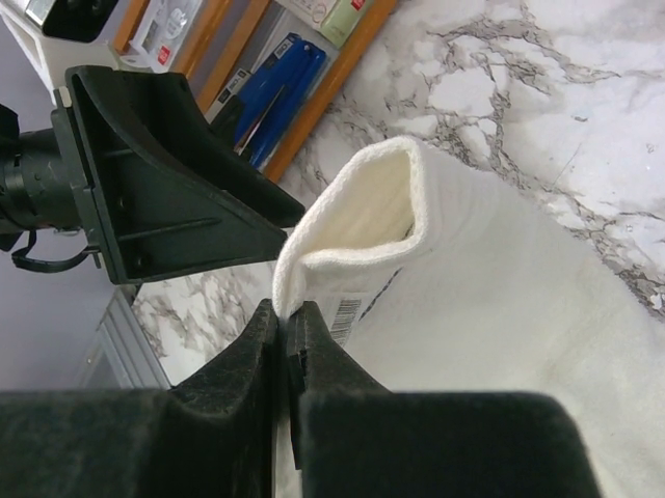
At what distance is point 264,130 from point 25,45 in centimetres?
26.5

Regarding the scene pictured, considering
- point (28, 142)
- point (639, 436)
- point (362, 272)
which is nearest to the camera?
point (362, 272)

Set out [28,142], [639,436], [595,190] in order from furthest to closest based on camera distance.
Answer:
[595,190] > [639,436] > [28,142]

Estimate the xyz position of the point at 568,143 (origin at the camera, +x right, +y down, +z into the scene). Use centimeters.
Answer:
(16.1, -7.2, 31.4)

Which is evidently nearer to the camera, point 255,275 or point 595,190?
point 595,190

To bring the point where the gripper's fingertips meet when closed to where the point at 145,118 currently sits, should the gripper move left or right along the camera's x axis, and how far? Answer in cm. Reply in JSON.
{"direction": "left", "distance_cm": 9.0}

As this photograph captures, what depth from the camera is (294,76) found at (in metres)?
0.440

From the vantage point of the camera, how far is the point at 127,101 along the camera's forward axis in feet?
0.666

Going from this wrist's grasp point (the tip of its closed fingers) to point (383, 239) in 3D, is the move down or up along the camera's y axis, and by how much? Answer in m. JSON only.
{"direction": "up", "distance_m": 0.022}

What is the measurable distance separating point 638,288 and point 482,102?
0.566ft

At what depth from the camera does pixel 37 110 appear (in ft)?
1.463

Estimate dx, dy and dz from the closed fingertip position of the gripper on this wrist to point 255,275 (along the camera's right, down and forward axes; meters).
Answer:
(-0.071, 0.009, 0.339)

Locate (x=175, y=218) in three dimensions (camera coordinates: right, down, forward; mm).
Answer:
(-76, -15, 215)

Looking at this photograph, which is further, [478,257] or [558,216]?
[558,216]

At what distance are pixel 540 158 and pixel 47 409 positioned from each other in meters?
0.345

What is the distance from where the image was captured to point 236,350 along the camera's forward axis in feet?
0.319

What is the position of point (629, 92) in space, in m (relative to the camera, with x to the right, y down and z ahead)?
(0.190, -0.100, 0.296)

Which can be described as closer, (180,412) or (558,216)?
(180,412)

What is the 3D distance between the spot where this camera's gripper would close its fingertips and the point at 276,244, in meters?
0.073

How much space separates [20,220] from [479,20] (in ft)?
1.176

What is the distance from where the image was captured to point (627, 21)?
303mm

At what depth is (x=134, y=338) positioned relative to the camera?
0.622m

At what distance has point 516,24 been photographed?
0.347 meters

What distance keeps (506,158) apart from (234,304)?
1.041ft

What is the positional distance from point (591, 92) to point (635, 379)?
7.30 inches

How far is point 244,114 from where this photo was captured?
444 mm

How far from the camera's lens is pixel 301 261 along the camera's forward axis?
12.7 centimetres
